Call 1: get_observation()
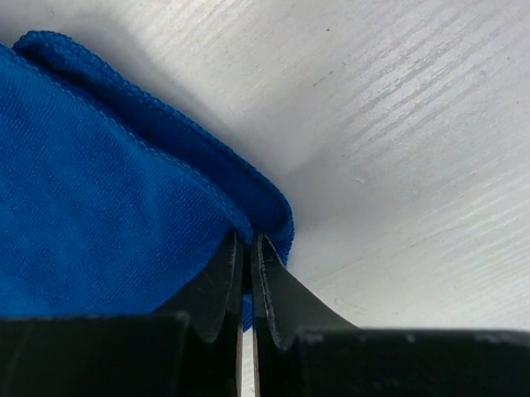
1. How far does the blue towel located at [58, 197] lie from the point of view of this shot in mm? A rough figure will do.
151 millimeters
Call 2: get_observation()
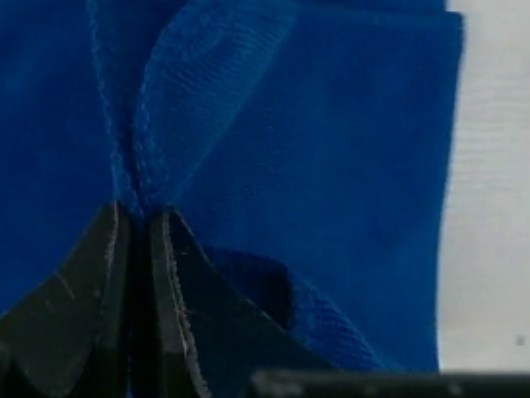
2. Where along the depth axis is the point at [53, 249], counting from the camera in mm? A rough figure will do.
271 millimeters
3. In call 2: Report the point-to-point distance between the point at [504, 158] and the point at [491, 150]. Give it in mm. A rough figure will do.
5 millimeters
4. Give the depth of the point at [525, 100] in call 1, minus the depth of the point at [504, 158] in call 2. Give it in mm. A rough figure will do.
-153 millimeters
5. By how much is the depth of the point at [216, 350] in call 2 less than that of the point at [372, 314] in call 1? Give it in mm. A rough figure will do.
84 millimeters
